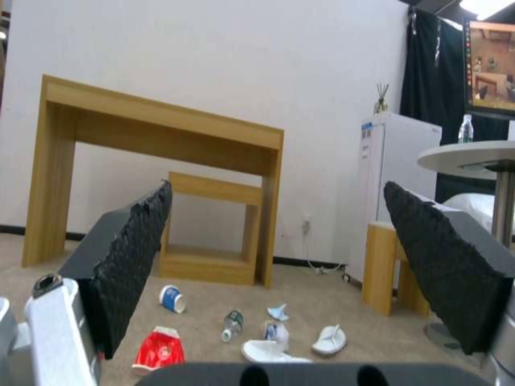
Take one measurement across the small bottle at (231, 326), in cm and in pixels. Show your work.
True size ≈ 12.7 cm
Endpoints: (229, 340), (235, 310)
Apparent size = √((235 - 229)² + (340 - 310)²) = 31 px
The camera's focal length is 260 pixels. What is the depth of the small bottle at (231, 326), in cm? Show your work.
Distance = focal length × true size / apparent size = 260 × 12.7 / 31 = 106.5 cm
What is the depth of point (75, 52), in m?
2.02
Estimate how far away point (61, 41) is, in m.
2.00
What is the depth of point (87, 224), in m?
2.03
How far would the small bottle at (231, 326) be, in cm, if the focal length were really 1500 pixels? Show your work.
Distance = focal length × true size / apparent size = 1500 × 12.7 / 31 = 614.5 cm
